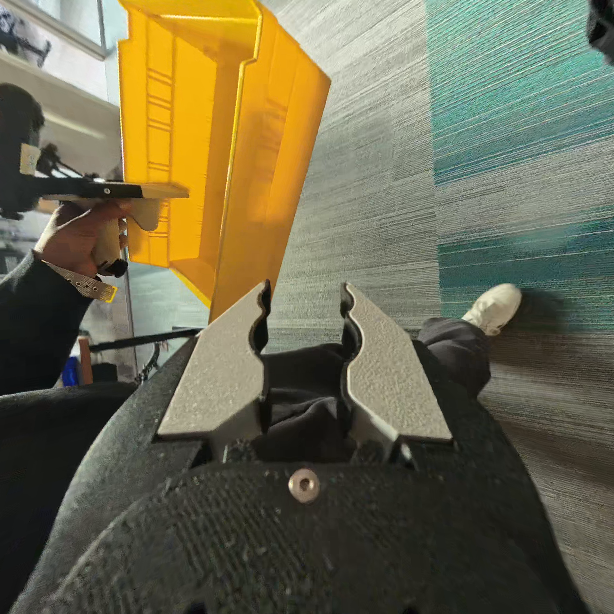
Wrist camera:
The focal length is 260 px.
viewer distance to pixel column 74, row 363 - 110.9cm
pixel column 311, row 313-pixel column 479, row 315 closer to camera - pixel column 479, row 315
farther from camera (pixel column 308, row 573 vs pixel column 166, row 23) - pixel column 166, row 23
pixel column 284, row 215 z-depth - 26.1cm
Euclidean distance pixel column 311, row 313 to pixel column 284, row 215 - 102.9cm
